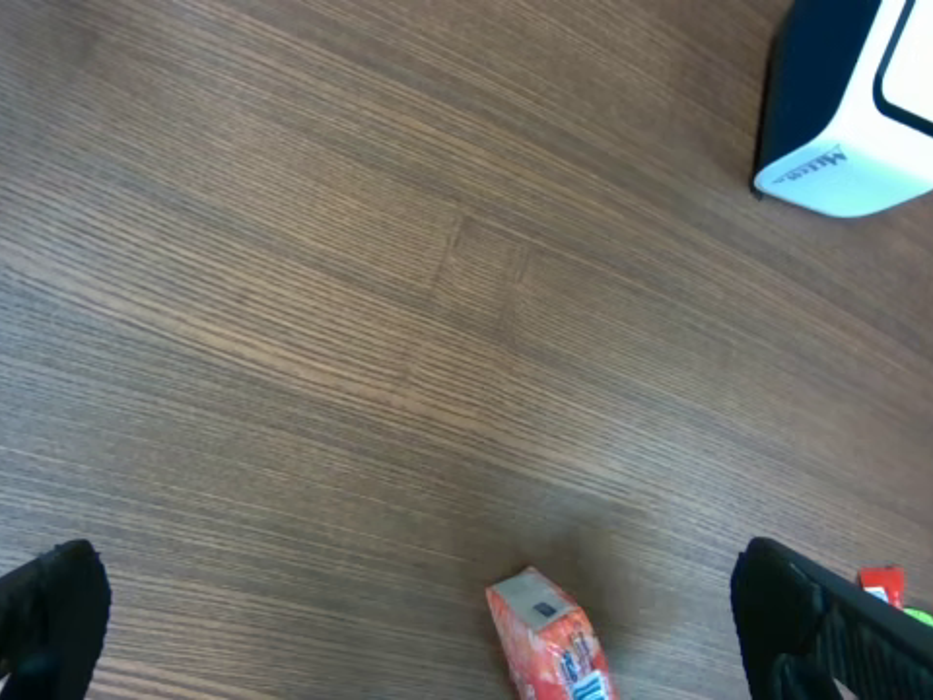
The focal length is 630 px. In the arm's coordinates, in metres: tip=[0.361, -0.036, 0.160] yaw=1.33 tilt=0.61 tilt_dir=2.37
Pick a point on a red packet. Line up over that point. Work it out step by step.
Red packet: at (558, 660)
Going straight down, the gripper lands at: (278, 456)
Gap right in the picture: about 0.102 m
Gap up in the picture: about -0.076 m
Picture right, in the arm's axes = (cos(yaw), sin(yaw)) = (cos(1.33), sin(1.33)) = (0.238, 0.971)
Picture up, in the arm's axes = (-sin(yaw), cos(yaw)) = (-0.971, 0.238)
Move = gap right * picture right + gap up * picture up = 0.102 * (0.238, 0.971) + (-0.076) * (-0.971, 0.238) = (0.098, 0.081) m
Target = tip + move = (0.361, -0.036) + (0.098, 0.081) = (0.459, 0.045) m
Distance to move = sqrt(0.098^2 + 0.081^2) = 0.127 m
Lined up before the move (within 0.02 m)? 0.127 >= 0.02, so no
